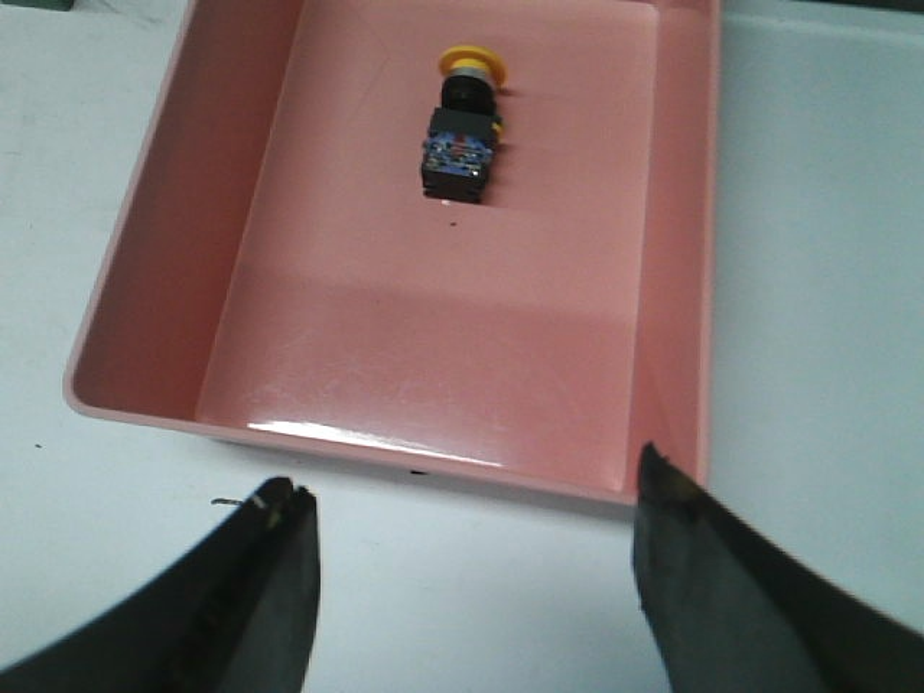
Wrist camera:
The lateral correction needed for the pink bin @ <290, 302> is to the left.
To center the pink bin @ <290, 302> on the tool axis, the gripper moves 0.09 metres to the left and 0.05 metres down.
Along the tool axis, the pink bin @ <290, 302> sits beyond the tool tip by 0.26 metres.
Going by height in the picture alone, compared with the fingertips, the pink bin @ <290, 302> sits higher.
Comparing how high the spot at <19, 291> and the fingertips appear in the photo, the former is higher.
